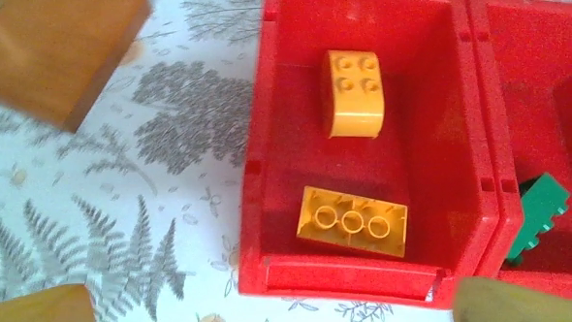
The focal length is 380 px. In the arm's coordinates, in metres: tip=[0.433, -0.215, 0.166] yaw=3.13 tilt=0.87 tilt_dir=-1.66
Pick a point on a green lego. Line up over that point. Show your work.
Green lego: at (535, 220)
Where the gripper would land: (251, 316)
Error right in the picture ≈ 0.166 m
Error up in the picture ≈ 0.049 m
Picture right, in the arm's axes = (cos(yaw), sin(yaw)) = (cos(3.13), sin(3.13)) = (-1.000, 0.012)
Picture up, in the arm's axes = (-sin(yaw), cos(yaw)) = (-0.012, -1.000)
Move = error right · picture right + error up · picture up = 0.166 · (-1.000, 0.012) + 0.049 · (-0.012, -1.000) = (-0.167, -0.047) m
New position = tip + move = (0.433, -0.215) + (-0.167, -0.047) = (0.266, -0.262) m
Distance to move = √((-0.167)² + (-0.047)²) = 0.173 m
Already lined up (within 0.02 m)? 0.173 ≥ 0.02, so no
